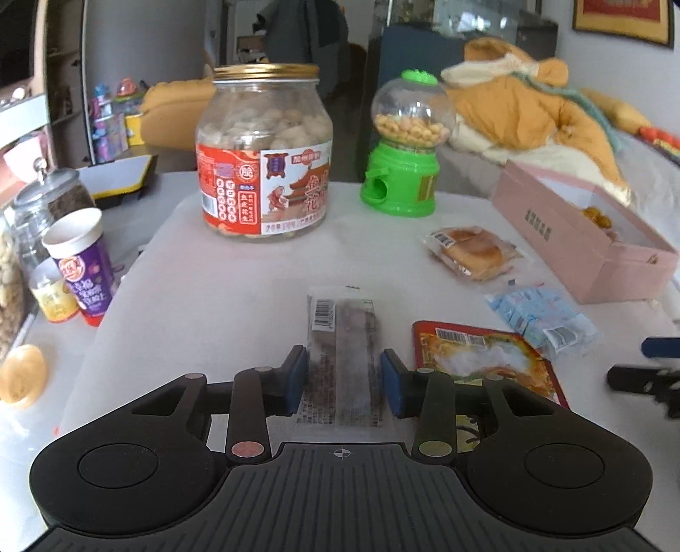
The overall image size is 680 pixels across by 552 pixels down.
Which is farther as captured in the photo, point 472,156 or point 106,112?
point 106,112

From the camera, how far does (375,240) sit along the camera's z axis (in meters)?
0.270

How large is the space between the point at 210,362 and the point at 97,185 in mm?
655

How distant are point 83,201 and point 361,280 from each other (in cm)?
43.1

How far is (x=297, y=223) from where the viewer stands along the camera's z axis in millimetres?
254

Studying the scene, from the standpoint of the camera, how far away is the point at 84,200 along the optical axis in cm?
35.1

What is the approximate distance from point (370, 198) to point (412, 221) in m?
0.047

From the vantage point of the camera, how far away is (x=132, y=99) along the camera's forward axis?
2176mm

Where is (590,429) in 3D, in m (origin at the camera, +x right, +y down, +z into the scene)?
(0.062, 0.037, 0.054)

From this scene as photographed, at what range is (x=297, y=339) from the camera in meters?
0.179

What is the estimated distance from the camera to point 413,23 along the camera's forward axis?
1.108 m

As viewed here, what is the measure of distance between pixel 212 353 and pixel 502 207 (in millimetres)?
359

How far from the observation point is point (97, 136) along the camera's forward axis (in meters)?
1.757

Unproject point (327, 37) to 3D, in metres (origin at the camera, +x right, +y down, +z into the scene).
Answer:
(-0.054, -0.965, 0.997)

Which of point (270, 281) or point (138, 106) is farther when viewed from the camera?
point (138, 106)

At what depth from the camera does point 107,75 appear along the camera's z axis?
170.9 cm

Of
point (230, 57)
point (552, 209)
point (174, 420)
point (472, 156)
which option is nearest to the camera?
point (174, 420)

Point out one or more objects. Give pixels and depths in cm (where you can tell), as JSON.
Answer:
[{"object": "bench", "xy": [238, 297], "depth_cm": 20.1}, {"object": "peanut jar", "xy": [264, 153], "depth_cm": 20.7}, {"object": "purple cup", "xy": [83, 265], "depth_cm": 25.5}, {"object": "red packet", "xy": [485, 361], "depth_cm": 17.2}, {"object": "green candy dispenser", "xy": [404, 144], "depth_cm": 28.4}, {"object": "clear snack strip", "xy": [343, 356]}]
